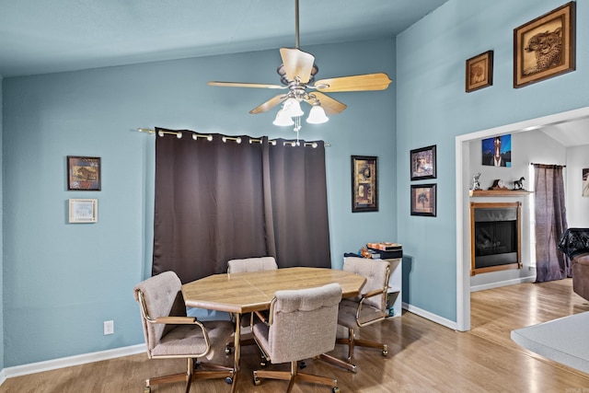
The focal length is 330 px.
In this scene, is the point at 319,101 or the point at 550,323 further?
the point at 319,101

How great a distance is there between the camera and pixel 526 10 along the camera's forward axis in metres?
2.81

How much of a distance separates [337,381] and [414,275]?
2.01m

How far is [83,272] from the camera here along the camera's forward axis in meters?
2.90

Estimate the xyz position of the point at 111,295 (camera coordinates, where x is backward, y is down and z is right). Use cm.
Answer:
(-299, 90, -166)

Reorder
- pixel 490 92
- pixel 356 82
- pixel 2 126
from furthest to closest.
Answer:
pixel 490 92 → pixel 2 126 → pixel 356 82

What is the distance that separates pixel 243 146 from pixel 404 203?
221cm

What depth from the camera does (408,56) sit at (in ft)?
13.6

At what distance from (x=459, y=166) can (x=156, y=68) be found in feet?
10.5

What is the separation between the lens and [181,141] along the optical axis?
126 inches

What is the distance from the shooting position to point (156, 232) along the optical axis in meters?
3.10

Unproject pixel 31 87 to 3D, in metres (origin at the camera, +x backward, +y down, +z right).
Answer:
(-2.74, -0.90, -2.18)

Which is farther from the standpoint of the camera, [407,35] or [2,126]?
[407,35]

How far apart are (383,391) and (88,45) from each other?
10.7 feet

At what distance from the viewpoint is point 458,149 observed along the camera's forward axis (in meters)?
3.47

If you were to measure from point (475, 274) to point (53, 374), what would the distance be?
526cm

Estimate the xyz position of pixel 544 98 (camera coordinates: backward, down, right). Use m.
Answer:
(-2.70, -0.80, 2.04)

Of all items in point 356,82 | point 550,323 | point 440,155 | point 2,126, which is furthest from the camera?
point 440,155

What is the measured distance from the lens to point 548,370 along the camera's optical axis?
8.80ft

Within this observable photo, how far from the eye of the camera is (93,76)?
2.92 metres

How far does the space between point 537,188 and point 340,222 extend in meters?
3.87

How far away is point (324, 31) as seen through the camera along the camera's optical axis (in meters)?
3.51

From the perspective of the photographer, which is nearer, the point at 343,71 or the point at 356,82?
the point at 356,82
